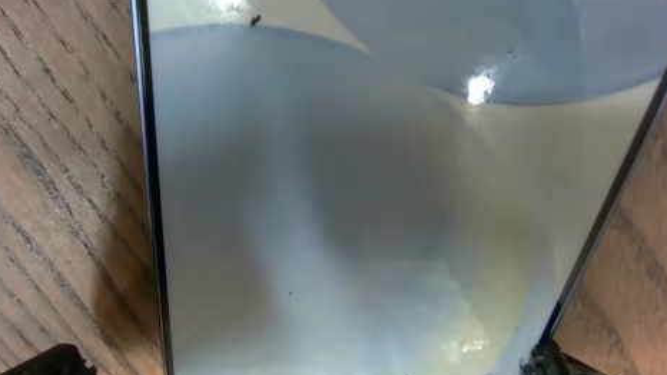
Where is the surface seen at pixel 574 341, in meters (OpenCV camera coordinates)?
(0.053, 0.034, 0.103)

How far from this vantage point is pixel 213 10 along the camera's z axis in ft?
0.225

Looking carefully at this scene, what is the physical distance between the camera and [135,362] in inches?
4.03

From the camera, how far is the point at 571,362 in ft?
0.284

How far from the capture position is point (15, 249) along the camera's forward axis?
0.088 m

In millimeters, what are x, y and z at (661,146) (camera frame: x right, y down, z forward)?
(57, -7, 83)

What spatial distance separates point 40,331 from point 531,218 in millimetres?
104

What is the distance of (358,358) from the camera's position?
0.097 meters

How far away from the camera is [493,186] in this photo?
82 mm

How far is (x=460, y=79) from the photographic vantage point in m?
0.074

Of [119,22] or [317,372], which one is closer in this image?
[119,22]

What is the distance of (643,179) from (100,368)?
4.68 inches

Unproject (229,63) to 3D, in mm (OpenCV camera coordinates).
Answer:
(-16, -19, 72)

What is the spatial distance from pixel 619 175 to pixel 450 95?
0.117 feet

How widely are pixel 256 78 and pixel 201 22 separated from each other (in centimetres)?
1.1

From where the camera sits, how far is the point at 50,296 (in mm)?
93

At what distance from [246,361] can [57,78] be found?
2.59 inches

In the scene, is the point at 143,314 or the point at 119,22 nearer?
the point at 119,22

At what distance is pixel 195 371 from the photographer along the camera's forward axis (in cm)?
10.0

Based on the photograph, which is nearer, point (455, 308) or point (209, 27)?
point (209, 27)
